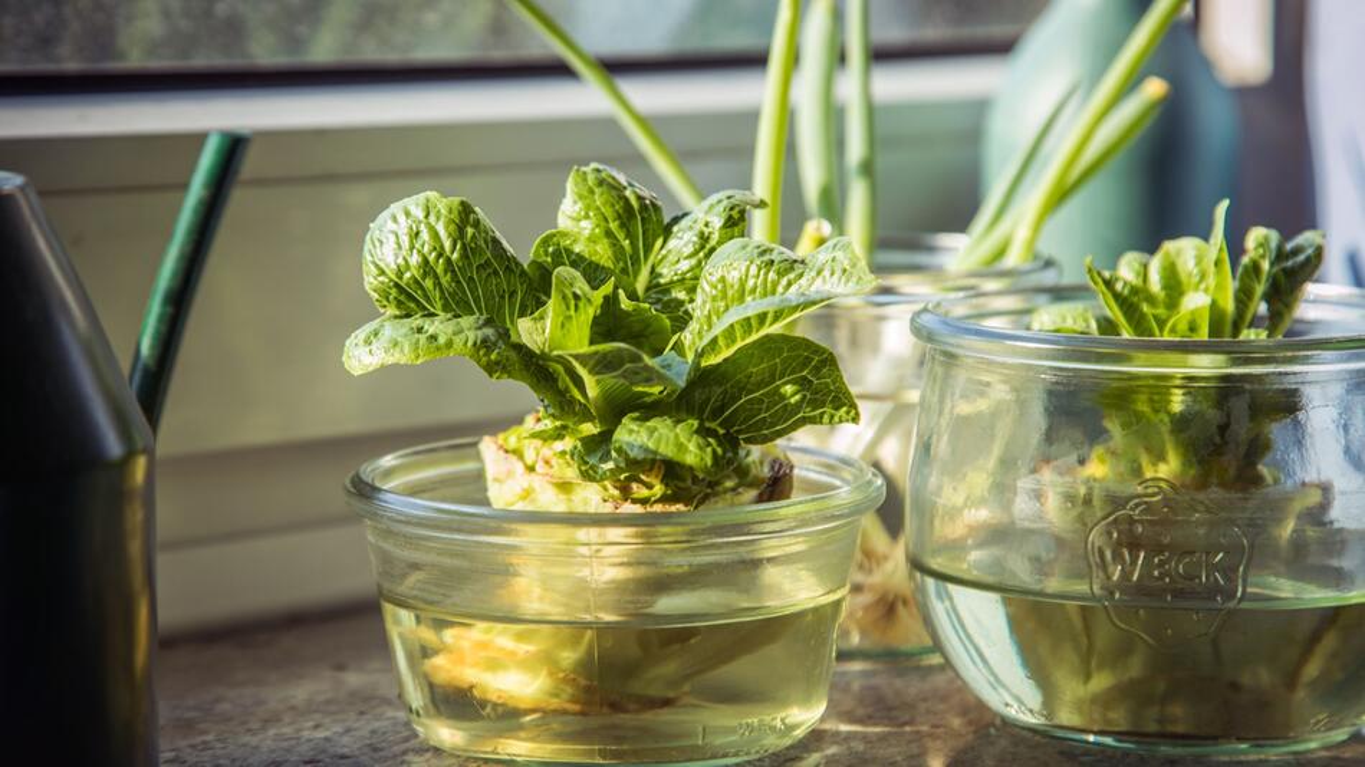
| the glass rim at (699,519) depth | 53.2 centimeters |
| the romaine lettuce regrowing at (612,398) depth | 53.6 centimeters |
| the green lettuce leaf at (460,344) depth | 52.3 centimeters |
| the surface at (1118,213) depth | 78.8 centimeters |
| the clear glass jar at (891,420) depth | 65.5 centimeters |
| the surface at (1161,438) depth | 55.2 centimeters |
